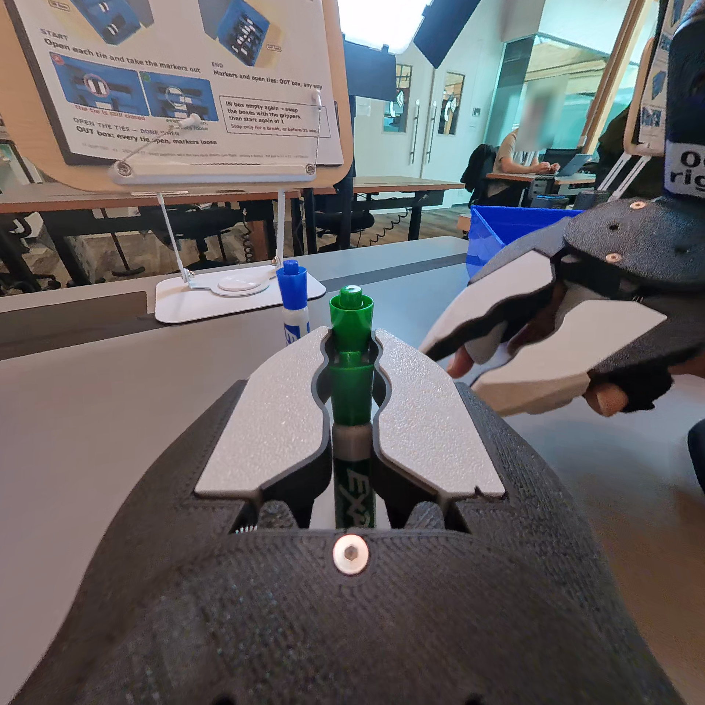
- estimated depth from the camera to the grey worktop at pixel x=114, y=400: 24.9 centimeters
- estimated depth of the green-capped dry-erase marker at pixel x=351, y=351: 12.5 centimeters
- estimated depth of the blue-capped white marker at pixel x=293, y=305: 18.5 centimeters
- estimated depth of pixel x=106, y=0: 26.2 centimeters
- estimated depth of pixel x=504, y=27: 463.5 centimeters
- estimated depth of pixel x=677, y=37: 10.1 centimeters
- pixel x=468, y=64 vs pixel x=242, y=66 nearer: pixel x=242, y=66
